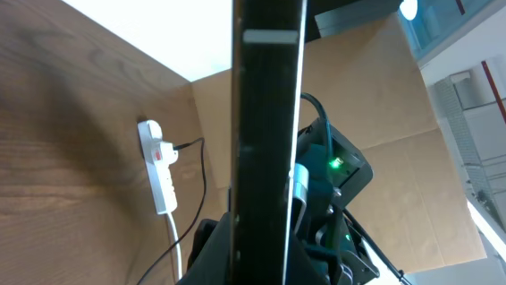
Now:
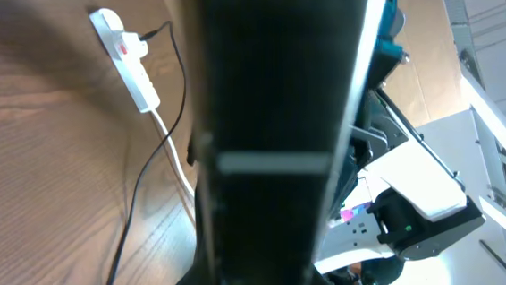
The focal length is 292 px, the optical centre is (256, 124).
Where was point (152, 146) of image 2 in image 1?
[160, 251]
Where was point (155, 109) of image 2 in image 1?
[170, 213]
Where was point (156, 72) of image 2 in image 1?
[179, 177]
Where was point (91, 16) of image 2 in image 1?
[139, 125]
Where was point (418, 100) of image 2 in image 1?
[431, 242]
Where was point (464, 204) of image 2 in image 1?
out of view
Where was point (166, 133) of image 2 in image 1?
[176, 240]
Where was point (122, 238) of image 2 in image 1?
out of view
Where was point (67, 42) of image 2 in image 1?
[115, 145]
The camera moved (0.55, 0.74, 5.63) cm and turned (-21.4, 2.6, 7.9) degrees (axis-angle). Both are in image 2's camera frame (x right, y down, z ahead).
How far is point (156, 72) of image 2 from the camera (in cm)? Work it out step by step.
In image 1: (179, 177)
Lens distortion: small
Without the rotation = (179, 177) rotated by (21.4, -2.6, -7.9) degrees = (165, 78)
Disparity in x = 165 - 156 = 9 px, too small to triangulate
Depth by eye: about 71.3 cm
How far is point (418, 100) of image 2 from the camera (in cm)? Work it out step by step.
In image 1: (431, 242)
Lens distortion: small
Without the rotation = (431, 242) rotated by (21.4, -2.6, -7.9) degrees = (410, 104)
Disparity in x = 410 - 418 = -8 px, too small to triangulate
Depth by eye: about 91.5 cm
